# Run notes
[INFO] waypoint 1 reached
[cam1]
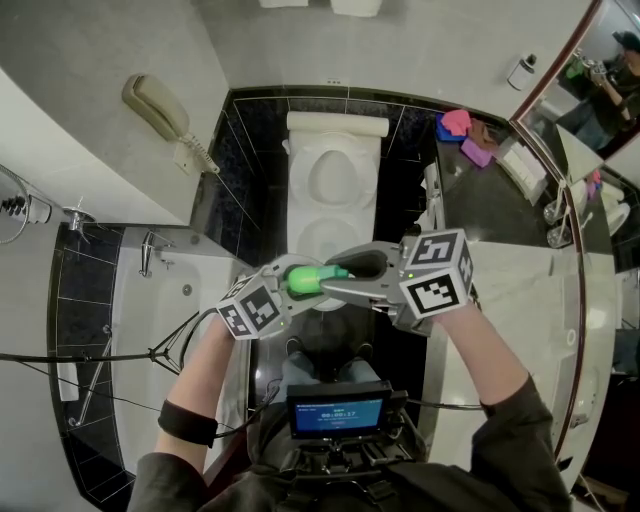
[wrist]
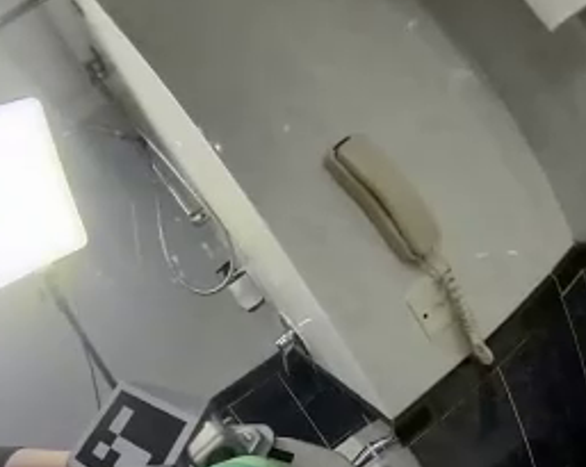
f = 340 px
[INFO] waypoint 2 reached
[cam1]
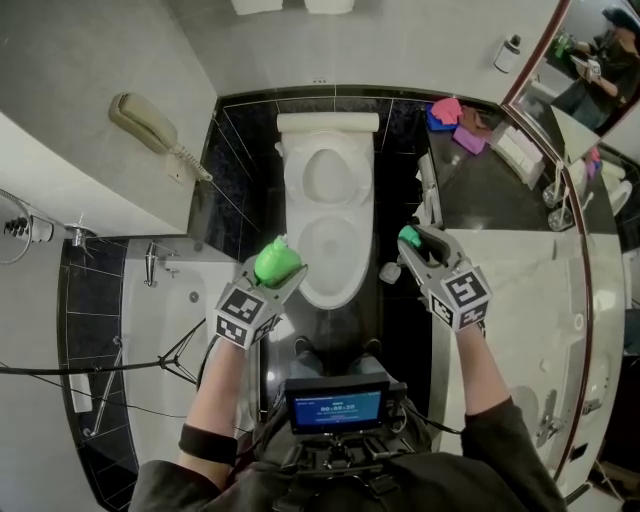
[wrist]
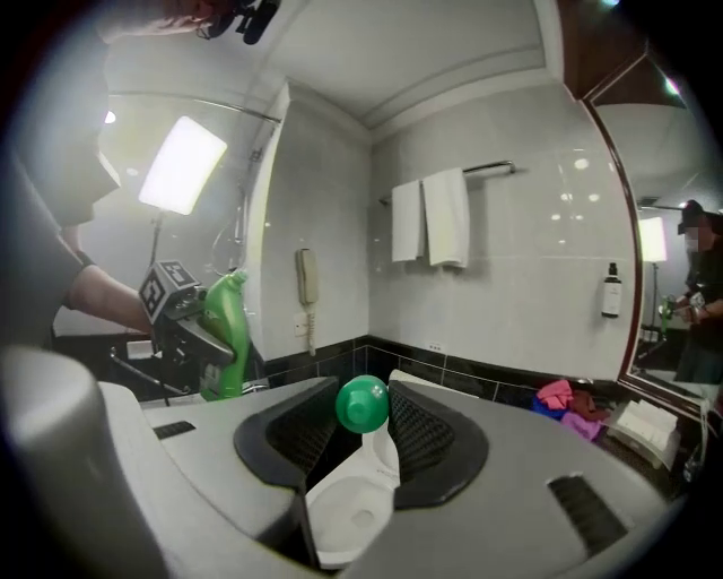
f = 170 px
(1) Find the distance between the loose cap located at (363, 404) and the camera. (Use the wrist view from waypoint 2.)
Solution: Approximately 0.086 meters
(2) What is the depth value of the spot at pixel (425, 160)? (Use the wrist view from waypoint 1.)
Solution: Approximately 0.611 meters
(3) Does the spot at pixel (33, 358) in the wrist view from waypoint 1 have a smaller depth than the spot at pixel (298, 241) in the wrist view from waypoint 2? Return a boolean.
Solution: False
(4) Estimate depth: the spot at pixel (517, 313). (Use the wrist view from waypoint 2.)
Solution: Approximately 0.473 meters
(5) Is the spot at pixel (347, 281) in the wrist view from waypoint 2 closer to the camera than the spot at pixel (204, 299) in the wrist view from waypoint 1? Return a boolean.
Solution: True
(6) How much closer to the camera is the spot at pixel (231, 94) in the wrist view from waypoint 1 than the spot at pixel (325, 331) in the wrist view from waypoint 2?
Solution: 0.227 meters
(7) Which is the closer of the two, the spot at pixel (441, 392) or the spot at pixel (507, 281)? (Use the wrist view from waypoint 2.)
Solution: The spot at pixel (441, 392)
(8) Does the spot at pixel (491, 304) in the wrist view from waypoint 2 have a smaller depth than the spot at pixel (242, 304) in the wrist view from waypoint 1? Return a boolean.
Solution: True
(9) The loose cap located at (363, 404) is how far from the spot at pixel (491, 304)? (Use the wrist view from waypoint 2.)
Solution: Approximately 0.651 meters
